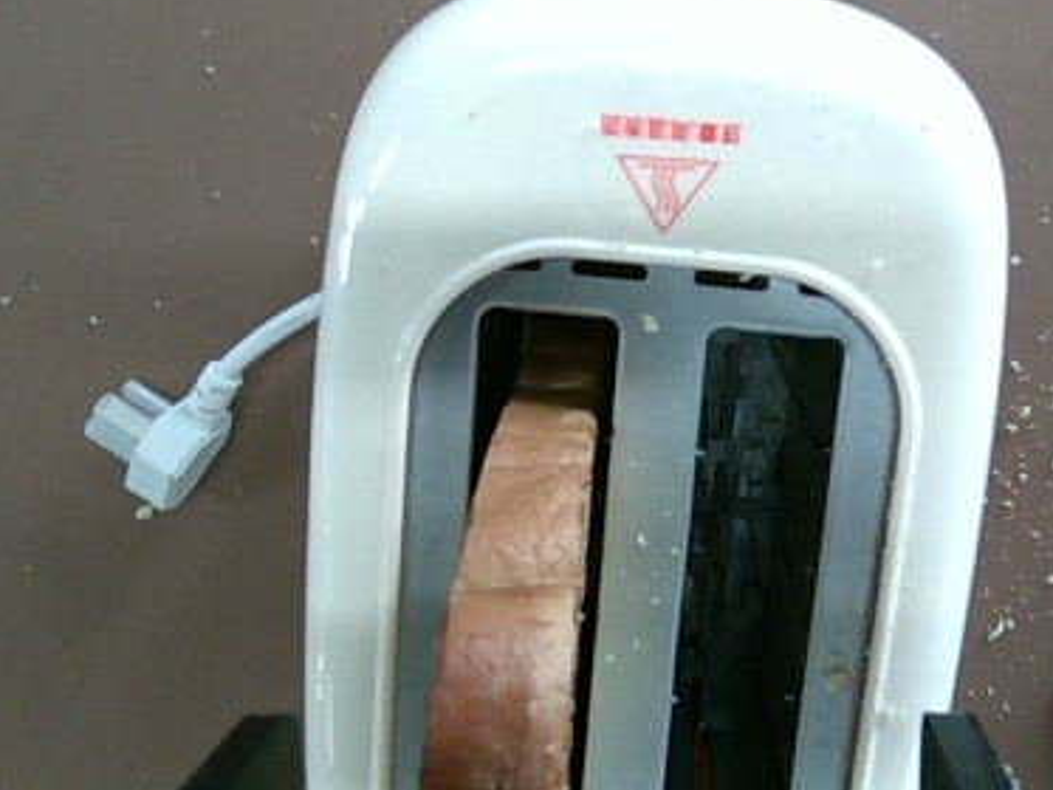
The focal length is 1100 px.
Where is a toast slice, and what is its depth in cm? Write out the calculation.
Pixel: (509, 684)
Edge pixels: (437, 686), (575, 697)
Apparent size = √((575 − 437)² + (697 − 686)²) = 138 px
Real size ≈ 1.8 cm
Distance from the camera = focal length × real size ÷ apparent size = 1100 × 1.8 ÷ 138 = 14.3 cm
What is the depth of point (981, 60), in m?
0.34
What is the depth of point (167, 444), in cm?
33.3
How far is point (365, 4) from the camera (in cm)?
33.5
